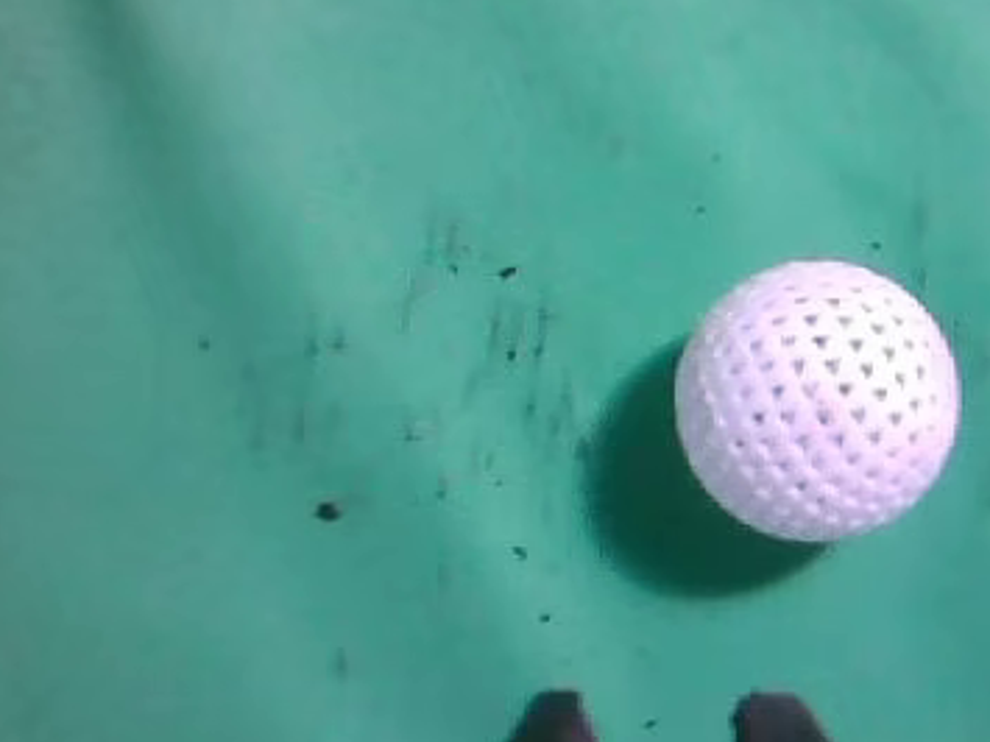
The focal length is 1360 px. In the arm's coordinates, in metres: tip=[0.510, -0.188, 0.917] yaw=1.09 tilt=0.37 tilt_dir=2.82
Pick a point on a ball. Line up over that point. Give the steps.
Ball: pixel (818, 403)
Going straight down, the gripper lands at: (681, 517)
Offset right in the picture: about 0.020 m
Offset up in the picture: about 0.020 m
Picture right, in the arm's axes = (cos(yaw), sin(yaw)) = (cos(1.09), sin(1.09)) = (0.462, 0.887)
Picture up, in the arm's axes = (-sin(yaw), cos(yaw)) = (-0.887, 0.462)
Move = offset right * picture right + offset up * picture up = 0.020 * (0.462, 0.887) + 0.020 * (-0.887, 0.462) = (-0.009, 0.027) m
Goal = tip + move = (0.510, -0.188) + (-0.009, 0.027) = (0.501, -0.161) m
Distance to move = sqrt((-0.009)^2 + 0.027^2) = 0.028 m
Lined up before the move (within 0.02 m)? 0.028 >= 0.02, so no
